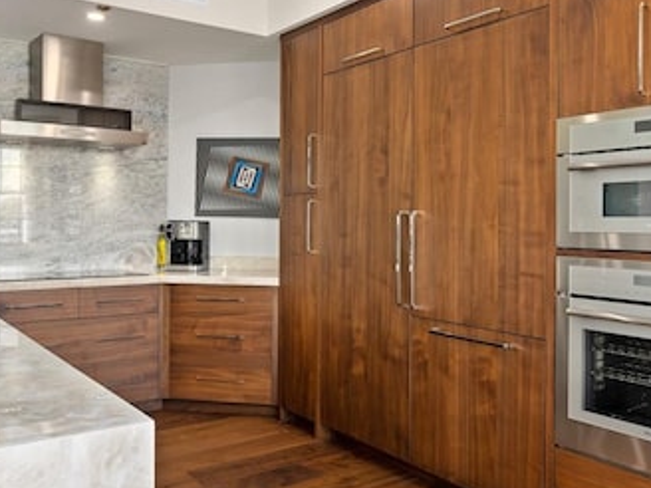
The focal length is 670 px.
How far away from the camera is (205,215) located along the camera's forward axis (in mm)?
4845

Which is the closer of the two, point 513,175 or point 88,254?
point 513,175

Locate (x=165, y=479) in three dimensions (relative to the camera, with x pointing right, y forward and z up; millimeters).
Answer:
(-736, 3135, -1081)

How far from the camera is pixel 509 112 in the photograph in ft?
8.55

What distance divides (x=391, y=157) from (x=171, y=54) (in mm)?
2125

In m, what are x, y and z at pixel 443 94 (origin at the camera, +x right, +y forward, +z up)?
(0.51, 2.89, 0.65)

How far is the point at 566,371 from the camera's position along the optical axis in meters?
2.42

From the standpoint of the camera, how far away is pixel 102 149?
457 cm

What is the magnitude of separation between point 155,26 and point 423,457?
2.79 metres

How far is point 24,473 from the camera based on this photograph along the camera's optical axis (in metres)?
1.01

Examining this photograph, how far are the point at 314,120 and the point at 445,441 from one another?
5.98ft

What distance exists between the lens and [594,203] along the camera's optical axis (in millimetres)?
2319

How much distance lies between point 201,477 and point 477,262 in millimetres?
1622

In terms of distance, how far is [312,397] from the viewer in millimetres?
3773

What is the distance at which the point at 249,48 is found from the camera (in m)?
4.38

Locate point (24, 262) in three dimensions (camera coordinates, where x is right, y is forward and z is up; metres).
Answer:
(-1.94, 4.33, -0.12)

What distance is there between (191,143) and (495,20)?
2.74 m

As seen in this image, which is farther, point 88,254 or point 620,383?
point 88,254

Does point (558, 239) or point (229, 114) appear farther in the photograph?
point (229, 114)

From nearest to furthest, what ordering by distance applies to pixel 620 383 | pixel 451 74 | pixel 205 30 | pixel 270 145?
pixel 620 383 → pixel 451 74 → pixel 205 30 → pixel 270 145

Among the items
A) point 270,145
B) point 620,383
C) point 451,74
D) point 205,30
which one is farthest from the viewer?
point 270,145

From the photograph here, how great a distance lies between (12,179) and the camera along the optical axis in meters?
4.27

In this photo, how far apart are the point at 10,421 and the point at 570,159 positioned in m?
1.97
